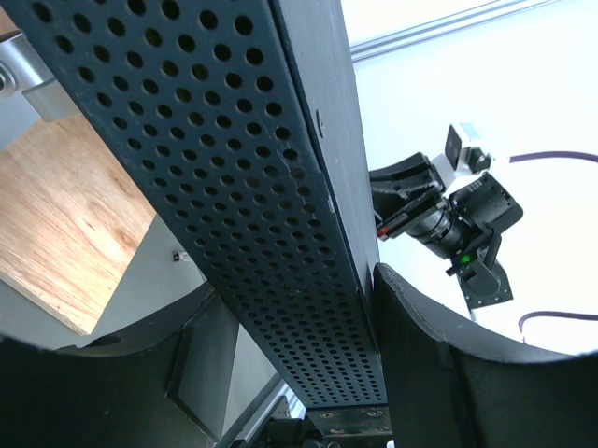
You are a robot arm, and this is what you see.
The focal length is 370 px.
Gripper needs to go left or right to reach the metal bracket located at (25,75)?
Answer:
Going by the photo, left.
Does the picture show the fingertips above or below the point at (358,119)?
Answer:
The fingertips appear below the point at (358,119) in the picture.
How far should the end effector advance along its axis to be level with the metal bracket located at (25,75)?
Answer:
7.4 inches forward.
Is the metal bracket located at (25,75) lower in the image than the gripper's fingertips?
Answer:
No.
